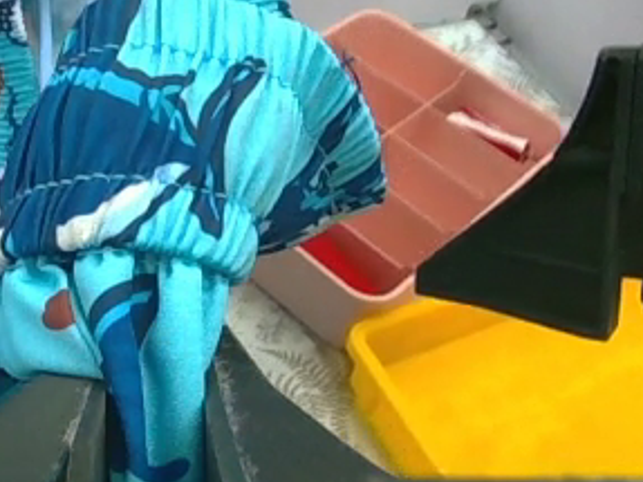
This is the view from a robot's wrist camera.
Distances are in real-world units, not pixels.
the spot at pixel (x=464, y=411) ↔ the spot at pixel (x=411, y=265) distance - 12.2 cm
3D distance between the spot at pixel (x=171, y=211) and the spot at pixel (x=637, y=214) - 25.2 cm
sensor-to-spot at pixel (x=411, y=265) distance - 74.2 cm
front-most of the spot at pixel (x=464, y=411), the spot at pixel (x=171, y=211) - the spot at pixel (x=171, y=211)
